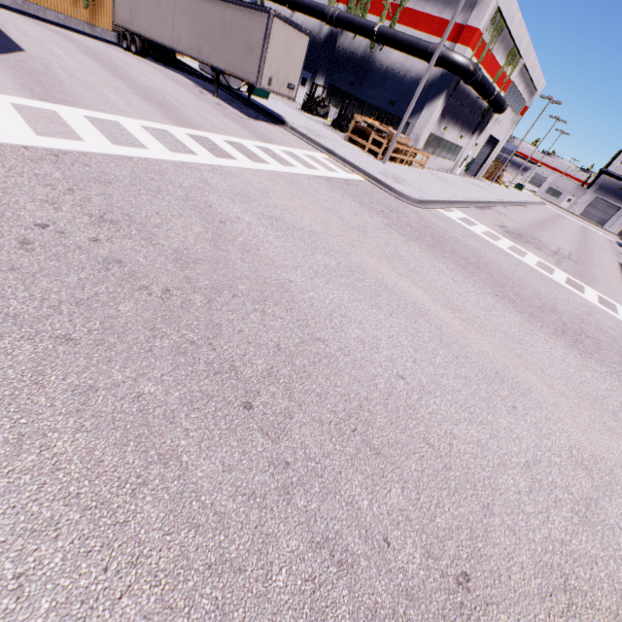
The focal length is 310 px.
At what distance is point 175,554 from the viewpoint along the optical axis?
227 centimetres

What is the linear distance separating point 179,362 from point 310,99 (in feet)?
93.3

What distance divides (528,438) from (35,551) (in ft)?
19.0

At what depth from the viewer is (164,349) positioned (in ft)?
11.7

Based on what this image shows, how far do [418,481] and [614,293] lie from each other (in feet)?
63.5

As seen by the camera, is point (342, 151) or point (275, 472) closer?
point (275, 472)

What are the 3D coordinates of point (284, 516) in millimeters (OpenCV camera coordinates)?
(-234, 1797, 2719)

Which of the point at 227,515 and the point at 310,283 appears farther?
the point at 310,283

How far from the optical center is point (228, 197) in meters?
7.45

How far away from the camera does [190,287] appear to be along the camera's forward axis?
14.9ft

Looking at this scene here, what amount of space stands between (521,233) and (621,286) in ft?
20.8

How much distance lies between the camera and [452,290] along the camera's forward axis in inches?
323

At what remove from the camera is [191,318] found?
4086 mm

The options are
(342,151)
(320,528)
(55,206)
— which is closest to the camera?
(320,528)

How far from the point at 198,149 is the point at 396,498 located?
33.1 ft

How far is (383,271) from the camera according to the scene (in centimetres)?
748

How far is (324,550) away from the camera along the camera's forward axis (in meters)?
2.63

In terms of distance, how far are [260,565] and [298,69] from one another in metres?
19.2

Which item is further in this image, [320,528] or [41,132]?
[41,132]

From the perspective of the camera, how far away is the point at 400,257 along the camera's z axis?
8672 mm

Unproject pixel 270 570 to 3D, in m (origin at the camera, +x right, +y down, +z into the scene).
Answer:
(-0.31, 2.00, 2.40)

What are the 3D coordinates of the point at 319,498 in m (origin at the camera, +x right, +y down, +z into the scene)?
(0.08, 1.77, 2.95)

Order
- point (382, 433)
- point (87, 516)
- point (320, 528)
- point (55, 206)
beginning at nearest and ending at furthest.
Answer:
1. point (87, 516)
2. point (320, 528)
3. point (382, 433)
4. point (55, 206)
